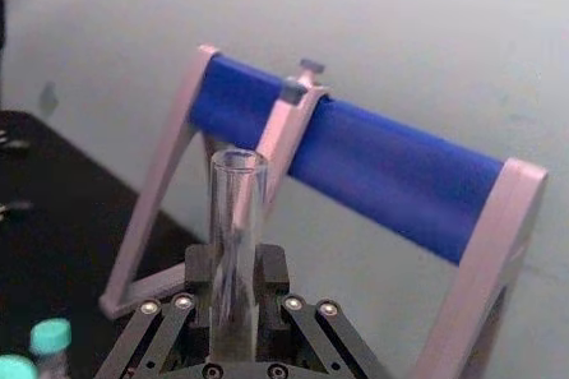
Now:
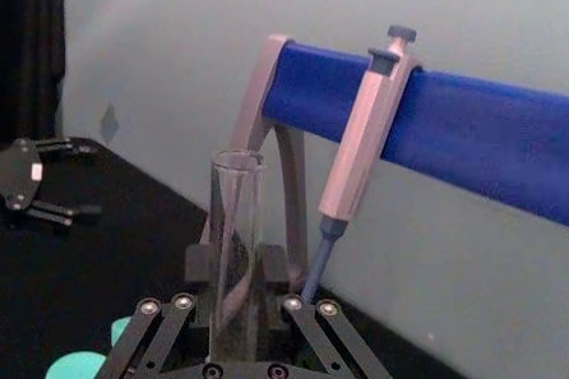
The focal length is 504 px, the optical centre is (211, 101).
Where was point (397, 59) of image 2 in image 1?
[305, 91]
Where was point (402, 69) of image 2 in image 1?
[309, 99]
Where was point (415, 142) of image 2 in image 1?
[317, 164]
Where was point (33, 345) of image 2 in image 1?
out of view
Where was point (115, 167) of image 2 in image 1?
[52, 146]
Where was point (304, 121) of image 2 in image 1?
[225, 132]
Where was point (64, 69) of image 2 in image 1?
[3, 40]
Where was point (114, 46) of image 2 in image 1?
[54, 24]
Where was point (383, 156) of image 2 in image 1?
[290, 172]
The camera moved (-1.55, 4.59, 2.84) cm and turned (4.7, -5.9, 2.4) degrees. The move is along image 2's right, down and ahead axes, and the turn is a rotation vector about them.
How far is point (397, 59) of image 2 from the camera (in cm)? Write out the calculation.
Same point in image 1: (305, 91)
Lens distortion: small
Corrected for the turn = (305, 91) rotated by (-4.7, 5.9, -2.4) degrees = (361, 128)
Parallax in y = 128 - 59 = 69 px
Pixels from centre = 128 - 101 = 27 px
Depth = (focal length · move down - pixels from centre · move ahead) / parallax = (504 · 4.59 - 27 · 2.84) / 69 = (2313.36 - 76.68) / 69 = 2236.68 / 69 = 32.4 cm
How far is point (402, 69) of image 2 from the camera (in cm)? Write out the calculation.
Same point in image 1: (309, 99)
Lens distortion: small
Corrected for the turn = (309, 99) rotated by (-4.7, 5.9, -2.4) degrees = (365, 136)
Parallax in y = 136 - 69 = 67 px
Pixels from centre = 136 - 101 = 35 px
Depth = (focal length · move down - pixels from centre · move ahead) / parallax = (504 · 4.59 - 35 · 2.84) / 67 = (2313.36 - 99.4) / 67 = 2213.96 / 67 = 33.0 cm
